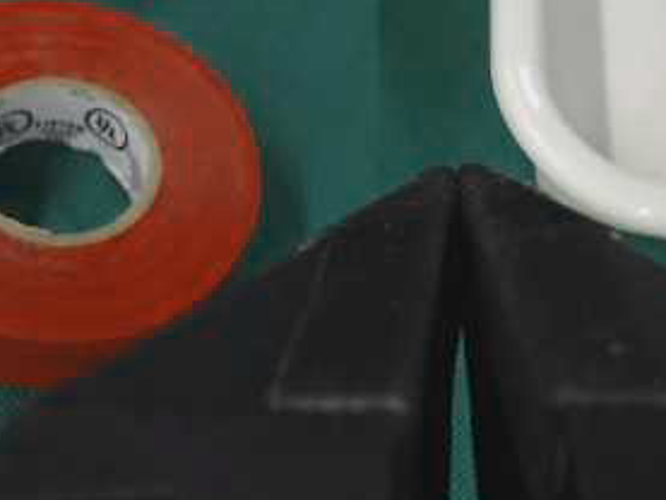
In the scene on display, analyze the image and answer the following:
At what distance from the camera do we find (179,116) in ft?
0.938

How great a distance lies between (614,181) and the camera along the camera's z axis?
0.937ft

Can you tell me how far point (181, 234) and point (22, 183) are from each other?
0.037 metres

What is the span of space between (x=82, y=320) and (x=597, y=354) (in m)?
0.175

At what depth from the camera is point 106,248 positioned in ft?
0.879

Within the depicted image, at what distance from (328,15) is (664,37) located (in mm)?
81

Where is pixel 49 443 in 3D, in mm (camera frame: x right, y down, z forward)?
(-15, 10, 85)

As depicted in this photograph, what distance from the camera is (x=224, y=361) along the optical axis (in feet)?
0.314

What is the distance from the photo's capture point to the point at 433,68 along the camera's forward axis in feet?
1.087

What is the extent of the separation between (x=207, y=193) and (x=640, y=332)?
18.7 cm

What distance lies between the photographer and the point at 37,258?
26.3 centimetres

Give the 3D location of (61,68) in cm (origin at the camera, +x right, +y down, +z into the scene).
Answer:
(-4.9, -3.3, 28.5)

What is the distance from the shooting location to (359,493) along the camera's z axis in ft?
0.258

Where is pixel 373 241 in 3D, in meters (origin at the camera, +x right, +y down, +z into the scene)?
(0.003, -0.001, 0.122)

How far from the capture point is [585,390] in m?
0.089

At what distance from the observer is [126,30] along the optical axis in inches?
11.51
